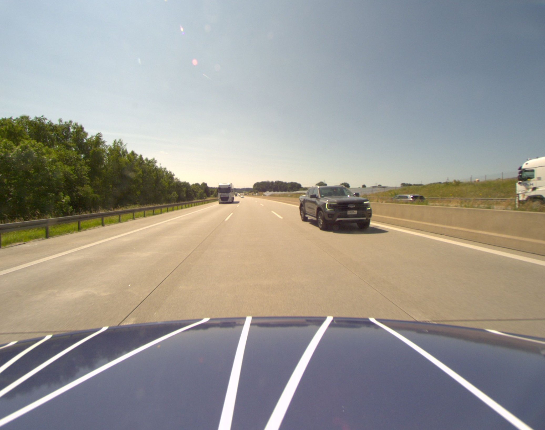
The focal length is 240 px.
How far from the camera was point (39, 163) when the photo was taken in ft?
48.9

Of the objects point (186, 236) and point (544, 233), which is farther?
point (186, 236)

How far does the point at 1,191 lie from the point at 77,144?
22.5 metres

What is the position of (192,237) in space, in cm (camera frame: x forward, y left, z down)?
(938, 325, 91)

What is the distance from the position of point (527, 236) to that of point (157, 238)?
36.0 feet

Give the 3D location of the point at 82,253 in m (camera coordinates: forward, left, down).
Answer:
(7.04, 6.00, 1.23)

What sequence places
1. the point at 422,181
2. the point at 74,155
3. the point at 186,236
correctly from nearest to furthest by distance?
the point at 186,236, the point at 74,155, the point at 422,181

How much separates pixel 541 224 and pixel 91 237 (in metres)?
14.6

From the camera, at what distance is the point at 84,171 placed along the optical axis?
26972 mm

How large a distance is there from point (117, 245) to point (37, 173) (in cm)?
1343

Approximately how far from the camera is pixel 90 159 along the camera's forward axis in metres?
31.3

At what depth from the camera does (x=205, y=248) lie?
7.51 m

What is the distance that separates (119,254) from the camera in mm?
6936

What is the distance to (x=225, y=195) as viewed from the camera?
44.2 m

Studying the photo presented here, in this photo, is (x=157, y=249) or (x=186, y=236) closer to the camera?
(x=157, y=249)

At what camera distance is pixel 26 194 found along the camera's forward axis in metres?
14.1

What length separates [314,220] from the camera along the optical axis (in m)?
14.2

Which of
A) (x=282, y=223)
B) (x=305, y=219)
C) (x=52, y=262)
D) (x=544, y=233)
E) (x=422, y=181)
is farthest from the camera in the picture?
(x=422, y=181)

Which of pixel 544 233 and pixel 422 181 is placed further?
pixel 422 181

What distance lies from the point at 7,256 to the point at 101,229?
6.25 meters

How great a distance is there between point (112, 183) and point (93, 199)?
974 centimetres

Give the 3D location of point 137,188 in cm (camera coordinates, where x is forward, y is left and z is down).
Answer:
(4140, 2492, -480)

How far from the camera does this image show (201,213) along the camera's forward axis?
74.2ft
